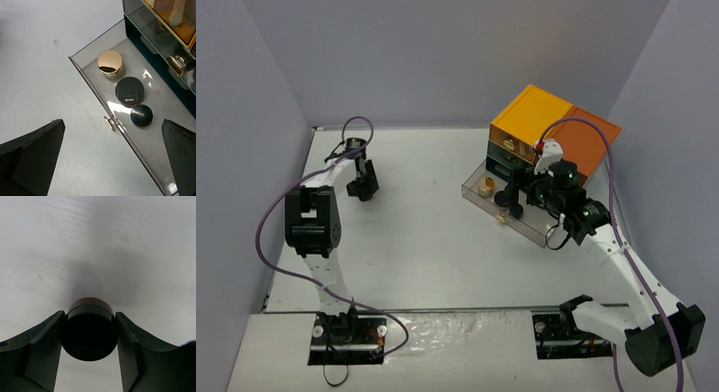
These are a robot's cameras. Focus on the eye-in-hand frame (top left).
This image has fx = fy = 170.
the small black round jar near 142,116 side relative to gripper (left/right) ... right
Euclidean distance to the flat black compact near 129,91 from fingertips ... 20.8 cm
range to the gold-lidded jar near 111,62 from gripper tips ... 22.5 cm
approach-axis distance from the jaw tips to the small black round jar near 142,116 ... 11.2 cm
